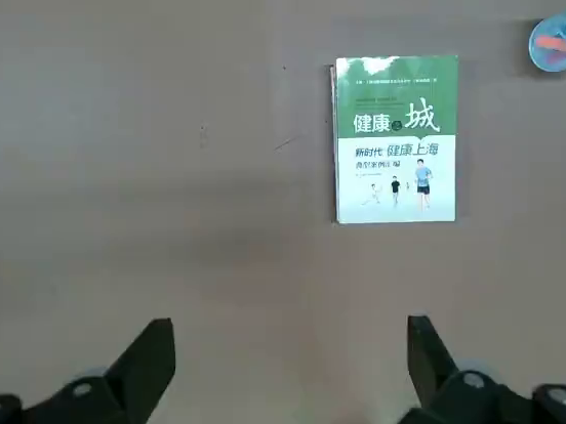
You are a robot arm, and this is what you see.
**Could you tell me the width of the book?**
0.177 m

